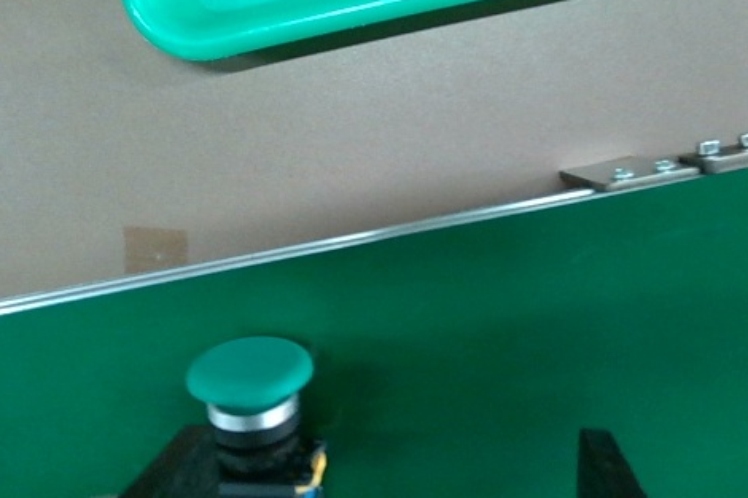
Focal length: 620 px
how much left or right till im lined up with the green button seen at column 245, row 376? Left 5.2 centimeters.
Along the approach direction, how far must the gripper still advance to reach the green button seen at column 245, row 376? 3.6 centimeters.
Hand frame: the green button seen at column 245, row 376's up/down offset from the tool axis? Up 0.6 centimeters.
